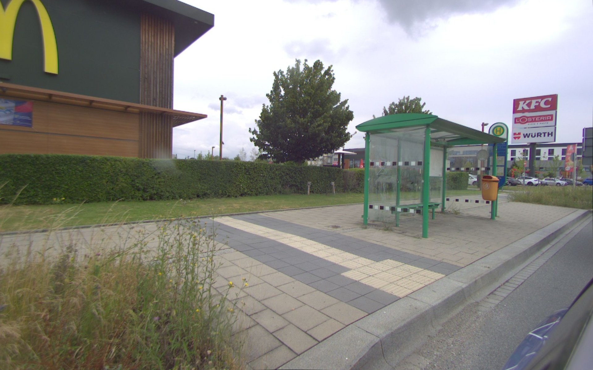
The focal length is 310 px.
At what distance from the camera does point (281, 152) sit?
15081 millimetres

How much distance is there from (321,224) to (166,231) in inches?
133

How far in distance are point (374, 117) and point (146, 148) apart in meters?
12.7

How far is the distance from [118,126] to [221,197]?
7.29m

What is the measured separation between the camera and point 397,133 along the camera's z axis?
7.95 meters

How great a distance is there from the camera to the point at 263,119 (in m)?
15.0

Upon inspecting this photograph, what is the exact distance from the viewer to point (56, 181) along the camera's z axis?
340 inches

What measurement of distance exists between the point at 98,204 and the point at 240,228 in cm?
500

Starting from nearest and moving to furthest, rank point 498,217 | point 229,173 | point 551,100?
point 498,217 → point 229,173 → point 551,100

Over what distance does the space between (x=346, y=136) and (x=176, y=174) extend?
7.92 meters

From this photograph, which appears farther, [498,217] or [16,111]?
[16,111]

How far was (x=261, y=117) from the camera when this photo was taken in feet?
48.6

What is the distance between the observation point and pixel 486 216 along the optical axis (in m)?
9.44

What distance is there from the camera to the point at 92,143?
46.8ft

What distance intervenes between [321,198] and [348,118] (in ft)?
15.8

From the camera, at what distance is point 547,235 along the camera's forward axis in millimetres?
6937

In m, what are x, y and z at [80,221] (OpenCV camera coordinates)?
(-4.43, 0.80, 6.39)

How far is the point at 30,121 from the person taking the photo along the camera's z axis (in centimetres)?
1281

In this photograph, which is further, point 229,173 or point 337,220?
point 229,173

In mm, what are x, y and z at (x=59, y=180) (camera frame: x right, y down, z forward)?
(-6592, -21, 8678)

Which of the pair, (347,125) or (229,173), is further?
(347,125)

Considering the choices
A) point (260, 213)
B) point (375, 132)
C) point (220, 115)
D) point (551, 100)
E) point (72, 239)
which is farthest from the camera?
point (551, 100)

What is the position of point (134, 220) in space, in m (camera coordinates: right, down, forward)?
(-3.38, 0.81, 6.57)
